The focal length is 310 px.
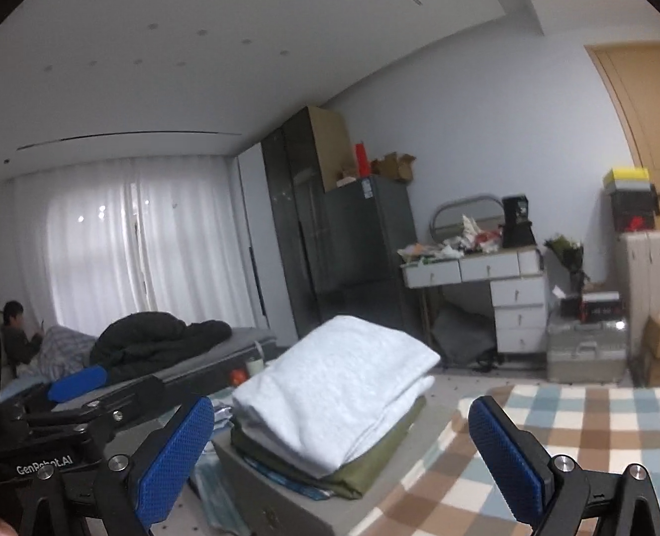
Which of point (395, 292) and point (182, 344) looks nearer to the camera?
point (182, 344)

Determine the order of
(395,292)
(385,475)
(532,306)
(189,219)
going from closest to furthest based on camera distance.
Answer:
(385,475), (532,306), (395,292), (189,219)

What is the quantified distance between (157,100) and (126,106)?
26.0cm

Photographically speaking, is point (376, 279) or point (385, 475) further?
point (376, 279)

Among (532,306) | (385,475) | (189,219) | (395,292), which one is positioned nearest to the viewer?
(385,475)

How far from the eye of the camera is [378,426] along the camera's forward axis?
402 millimetres

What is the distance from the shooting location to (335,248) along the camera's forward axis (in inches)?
94.99

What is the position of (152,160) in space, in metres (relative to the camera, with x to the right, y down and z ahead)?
(-1.846, -1.175, 2.688)

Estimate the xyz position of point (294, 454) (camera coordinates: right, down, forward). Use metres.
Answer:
(-0.050, 0.252, 0.360)

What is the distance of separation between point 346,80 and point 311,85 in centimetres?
33.1

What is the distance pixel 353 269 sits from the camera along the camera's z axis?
2.319 meters

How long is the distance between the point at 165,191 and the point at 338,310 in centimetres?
211.8

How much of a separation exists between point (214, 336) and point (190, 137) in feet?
6.785

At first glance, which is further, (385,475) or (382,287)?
(382,287)

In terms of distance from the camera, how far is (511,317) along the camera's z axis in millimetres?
1570

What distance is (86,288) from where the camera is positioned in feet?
6.874

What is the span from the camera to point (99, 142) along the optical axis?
79.02 inches

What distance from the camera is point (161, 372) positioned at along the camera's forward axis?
54.13 inches

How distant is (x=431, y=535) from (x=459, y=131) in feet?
8.098

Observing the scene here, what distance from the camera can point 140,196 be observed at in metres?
2.573

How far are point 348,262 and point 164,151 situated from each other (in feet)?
7.412

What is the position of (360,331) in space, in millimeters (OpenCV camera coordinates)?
(59, 122, 583)

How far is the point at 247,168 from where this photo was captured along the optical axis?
3120 millimetres
